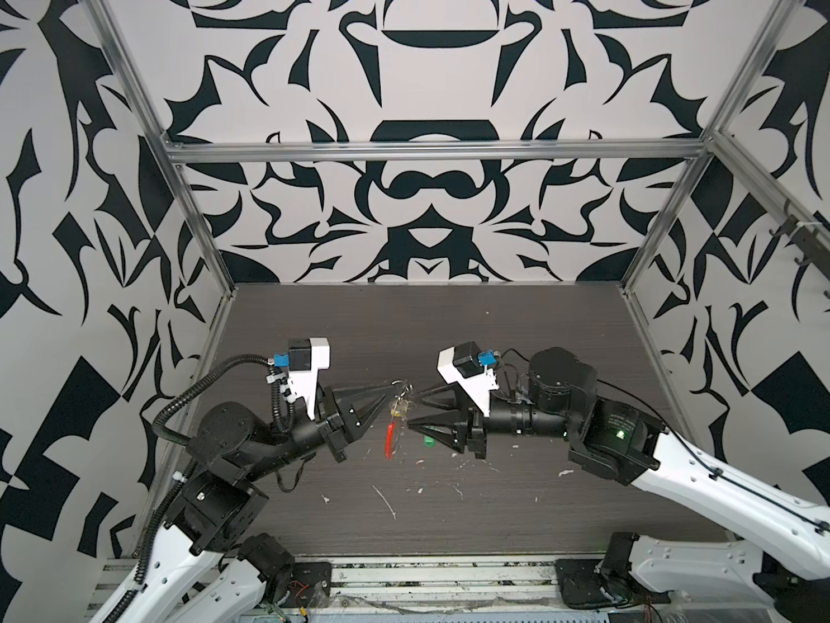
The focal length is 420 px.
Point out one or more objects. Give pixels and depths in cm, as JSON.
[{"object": "aluminium front rail", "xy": [403, 581], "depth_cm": 76.1}]
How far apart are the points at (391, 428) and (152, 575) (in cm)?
29.3
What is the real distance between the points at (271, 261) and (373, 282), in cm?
29.5
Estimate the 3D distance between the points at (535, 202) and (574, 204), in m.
0.102
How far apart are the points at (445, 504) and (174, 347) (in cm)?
72.6
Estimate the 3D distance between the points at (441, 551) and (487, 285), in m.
0.742
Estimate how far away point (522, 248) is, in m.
1.185
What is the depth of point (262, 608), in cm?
72.2
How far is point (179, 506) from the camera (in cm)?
46.8
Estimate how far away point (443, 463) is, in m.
0.901
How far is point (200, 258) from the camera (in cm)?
115.3
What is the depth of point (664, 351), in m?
1.124
